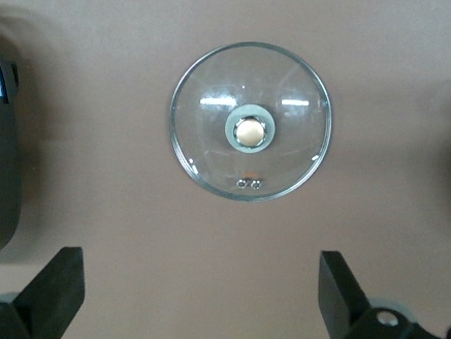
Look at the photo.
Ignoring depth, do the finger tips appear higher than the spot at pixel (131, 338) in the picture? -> Yes.
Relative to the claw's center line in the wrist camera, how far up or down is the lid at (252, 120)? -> Offset is 1.1 inches up.
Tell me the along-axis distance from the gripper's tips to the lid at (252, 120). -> Approximately 15.7 inches.
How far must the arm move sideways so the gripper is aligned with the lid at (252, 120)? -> For the lid at (252, 120): 1.8 inches right.
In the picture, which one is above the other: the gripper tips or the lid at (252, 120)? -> The lid at (252, 120) appears above the gripper tips in the picture.
